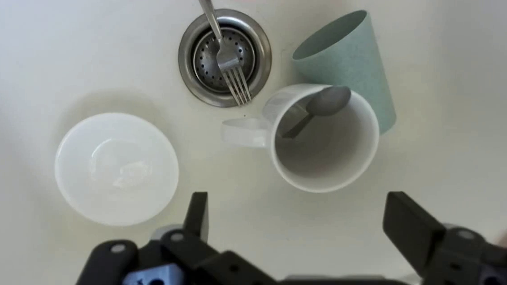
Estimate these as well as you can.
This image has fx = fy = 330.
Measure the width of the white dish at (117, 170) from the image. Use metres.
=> 0.145 metres
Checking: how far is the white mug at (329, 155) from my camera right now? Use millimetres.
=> 367 millimetres
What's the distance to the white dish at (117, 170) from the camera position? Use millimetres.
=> 414 millimetres
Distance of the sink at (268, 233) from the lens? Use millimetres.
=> 475 millimetres
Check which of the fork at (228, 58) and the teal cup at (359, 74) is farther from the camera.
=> The fork
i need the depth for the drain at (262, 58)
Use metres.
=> 0.421 metres
